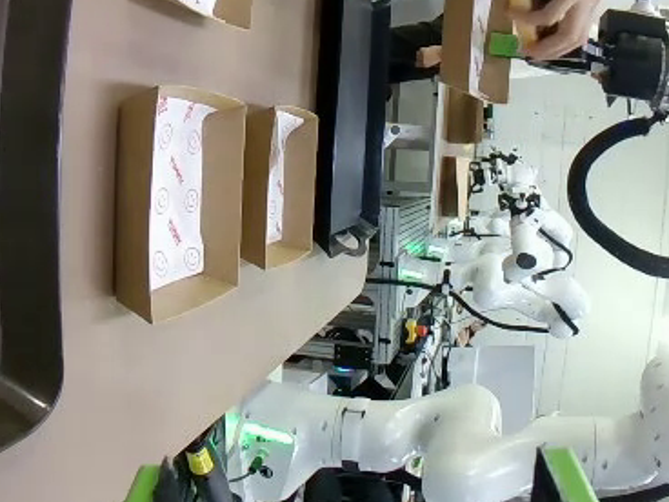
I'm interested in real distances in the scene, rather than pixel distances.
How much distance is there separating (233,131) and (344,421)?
2.000 ft

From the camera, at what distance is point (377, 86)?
97.9cm

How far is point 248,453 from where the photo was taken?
967 millimetres

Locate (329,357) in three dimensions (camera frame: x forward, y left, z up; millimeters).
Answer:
(2806, 21, -456)

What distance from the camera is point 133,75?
0.406 metres

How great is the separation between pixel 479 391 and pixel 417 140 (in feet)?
5.655

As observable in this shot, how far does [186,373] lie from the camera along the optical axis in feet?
1.688

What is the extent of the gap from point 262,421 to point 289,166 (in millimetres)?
466

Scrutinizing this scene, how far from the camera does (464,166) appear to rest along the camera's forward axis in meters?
2.583

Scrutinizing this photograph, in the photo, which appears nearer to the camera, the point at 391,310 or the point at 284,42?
the point at 284,42

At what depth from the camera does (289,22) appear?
2.211ft

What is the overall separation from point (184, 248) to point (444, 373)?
256.0 cm

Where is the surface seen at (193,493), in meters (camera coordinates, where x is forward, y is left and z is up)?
(0.841, 0.194, -0.328)

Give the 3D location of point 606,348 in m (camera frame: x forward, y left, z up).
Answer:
(4.211, -1.852, -0.668)

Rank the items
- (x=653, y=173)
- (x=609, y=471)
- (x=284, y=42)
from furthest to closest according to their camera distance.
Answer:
(x=653, y=173)
(x=609, y=471)
(x=284, y=42)

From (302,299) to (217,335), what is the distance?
0.834 ft

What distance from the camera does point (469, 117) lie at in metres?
2.524

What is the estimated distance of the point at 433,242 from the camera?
2993mm

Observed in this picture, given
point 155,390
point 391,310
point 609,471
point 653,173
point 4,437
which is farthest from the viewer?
point 653,173

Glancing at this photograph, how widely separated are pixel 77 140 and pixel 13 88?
2.92 inches

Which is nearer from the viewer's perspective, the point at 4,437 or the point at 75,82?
the point at 4,437

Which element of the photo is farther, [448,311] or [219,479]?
[448,311]

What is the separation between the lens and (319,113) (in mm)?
776
